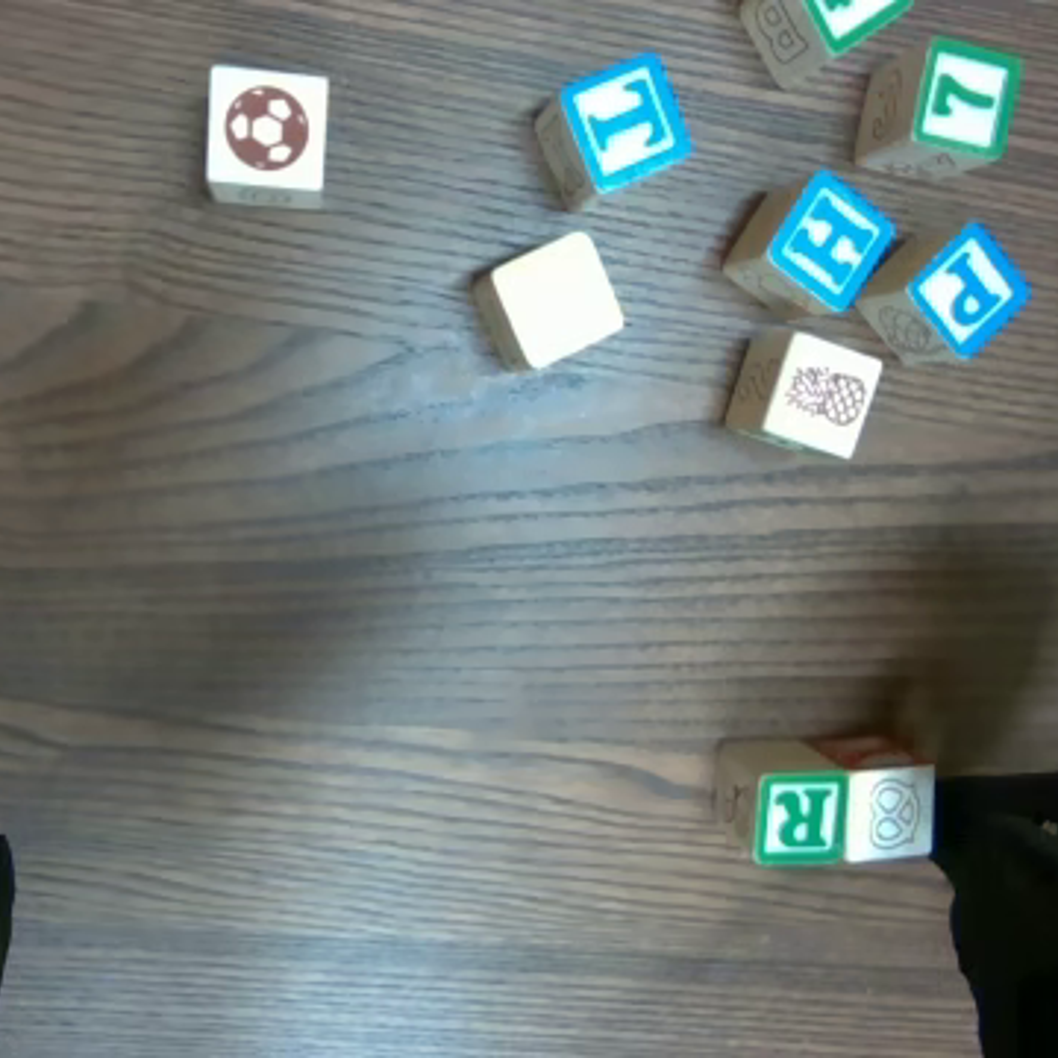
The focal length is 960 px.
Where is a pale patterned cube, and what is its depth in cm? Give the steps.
Position in the image: (263, 104)
Opposite edges: (263, 203), (271, 71)
Size in pixels = √((271 - 263)² + (203 - 71)²) = 132 px
Real size ≈ 3.3 cm
Depth = focal length × real size / size in pixels = 960 × 3.3 / 132 = 24.0 cm
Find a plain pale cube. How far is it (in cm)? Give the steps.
Position in the image: (545, 295)
Opposite edges: (526, 253), (572, 354)
Size in pixels = √((572 - 526)² + (354 - 253)²) = 111 px
Real size ≈ 3.0 cm
Depth = focal length × real size / size in pixels = 960 × 3.0 / 111 = 25.9 cm
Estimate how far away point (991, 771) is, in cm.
33.9
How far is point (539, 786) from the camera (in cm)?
31.6
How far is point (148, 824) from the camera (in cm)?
29.9
